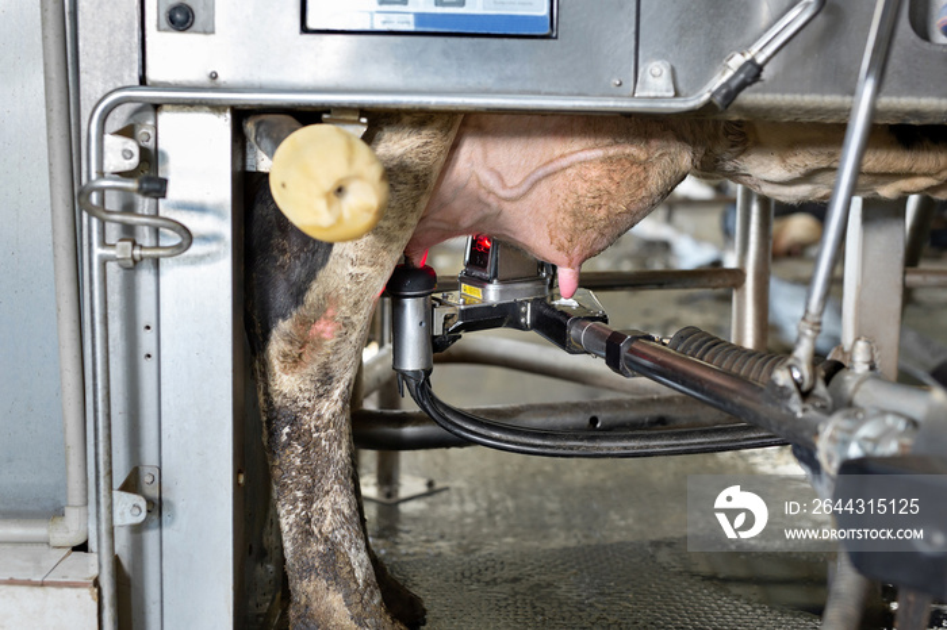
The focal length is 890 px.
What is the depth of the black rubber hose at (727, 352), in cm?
99.2
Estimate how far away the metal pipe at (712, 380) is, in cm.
91.4
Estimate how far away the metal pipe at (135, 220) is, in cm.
86.8
